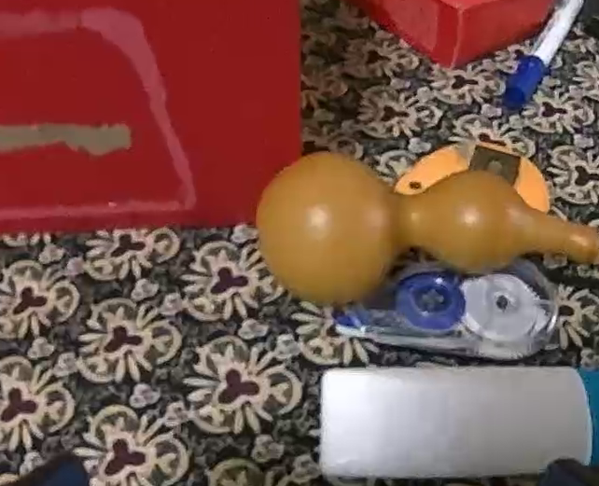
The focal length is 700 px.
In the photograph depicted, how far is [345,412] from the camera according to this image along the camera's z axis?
23.0cm

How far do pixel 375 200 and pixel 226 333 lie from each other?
0.079 meters

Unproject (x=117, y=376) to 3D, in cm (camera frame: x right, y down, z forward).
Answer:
(-7.0, 5.0, 25.7)

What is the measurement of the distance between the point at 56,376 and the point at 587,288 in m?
0.223

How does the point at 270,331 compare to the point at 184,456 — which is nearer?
the point at 184,456

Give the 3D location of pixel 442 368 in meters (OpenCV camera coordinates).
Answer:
(0.050, 0.044, 0.238)

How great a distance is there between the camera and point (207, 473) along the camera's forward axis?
233mm

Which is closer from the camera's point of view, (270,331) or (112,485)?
(112,485)

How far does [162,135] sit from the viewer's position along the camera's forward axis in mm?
262

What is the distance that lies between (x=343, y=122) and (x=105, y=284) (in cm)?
14.5

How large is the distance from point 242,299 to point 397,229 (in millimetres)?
71

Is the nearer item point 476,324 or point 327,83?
point 476,324

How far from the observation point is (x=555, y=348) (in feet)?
0.864

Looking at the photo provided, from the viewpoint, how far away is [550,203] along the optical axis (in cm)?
29.1

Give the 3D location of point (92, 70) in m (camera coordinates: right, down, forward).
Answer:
(-0.074, -0.062, 0.236)

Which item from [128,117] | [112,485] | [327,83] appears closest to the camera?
[112,485]

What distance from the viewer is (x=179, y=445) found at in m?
0.239

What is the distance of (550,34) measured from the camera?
38.1 cm

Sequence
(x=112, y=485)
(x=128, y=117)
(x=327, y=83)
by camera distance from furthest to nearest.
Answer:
(x=327, y=83), (x=128, y=117), (x=112, y=485)

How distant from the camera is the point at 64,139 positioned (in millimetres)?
261

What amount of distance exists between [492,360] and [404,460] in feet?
0.202

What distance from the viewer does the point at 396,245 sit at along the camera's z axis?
0.252 meters

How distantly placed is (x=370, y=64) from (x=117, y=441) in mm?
247
